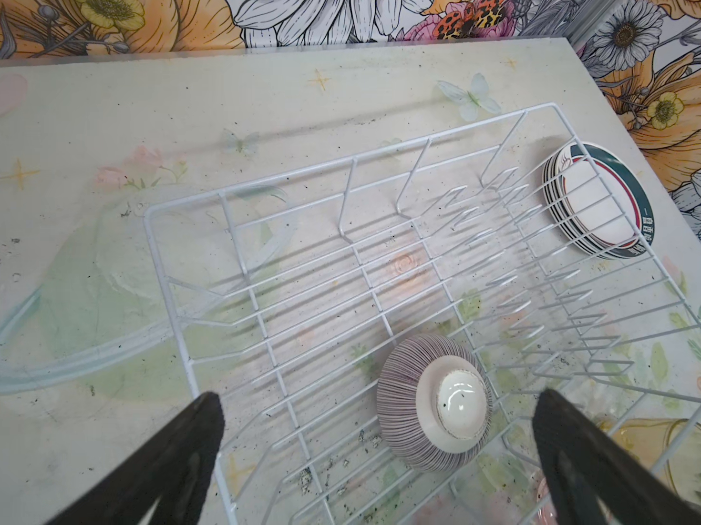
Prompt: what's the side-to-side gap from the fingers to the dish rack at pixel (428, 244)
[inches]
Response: 2.5 inches right

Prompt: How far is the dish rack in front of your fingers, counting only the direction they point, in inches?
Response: 11.5 inches

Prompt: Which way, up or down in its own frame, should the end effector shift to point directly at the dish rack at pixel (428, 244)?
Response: down

